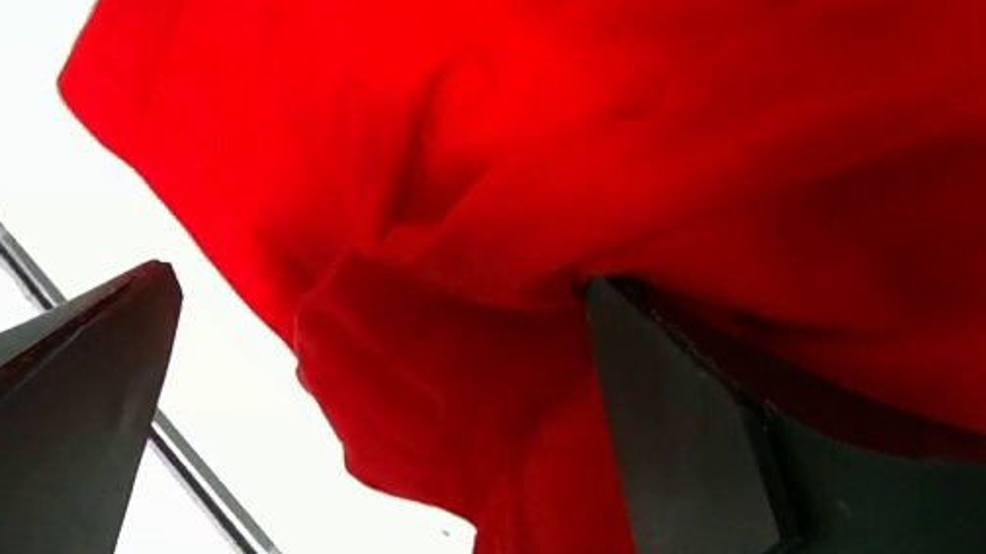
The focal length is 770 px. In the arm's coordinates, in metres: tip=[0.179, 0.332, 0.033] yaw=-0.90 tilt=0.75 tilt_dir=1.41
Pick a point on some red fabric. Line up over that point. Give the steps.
Red fabric: at (490, 8)
Where the gripper would land: (387, 278)
Gap right in the image ≈ 0.013 m
Gap up in the image ≈ 0.051 m
Image right, in the arm's axes = (cos(yaw), sin(yaw)) = (cos(-0.90), sin(-0.90)) = (0.622, -0.783)
Image up, in the arm's axes = (-sin(yaw), cos(yaw)) = (0.783, 0.622)
Move = gap right · image right + gap up · image up = 0.013 · (0.622, -0.783) + 0.051 · (0.783, 0.622) = (0.048, 0.022) m
Goal = tip + move = (0.179, 0.332) + (0.048, 0.022) = (0.227, 0.354) m
Length of the move = √(0.048² + 0.022²) = 0.053 m
Lined up already (within 0.02 m)? 0.053 ≥ 0.02, so no
